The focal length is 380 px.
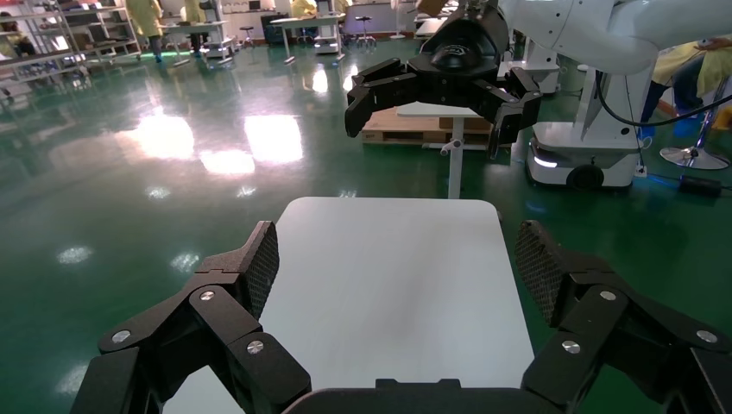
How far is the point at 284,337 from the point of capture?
1.924 feet
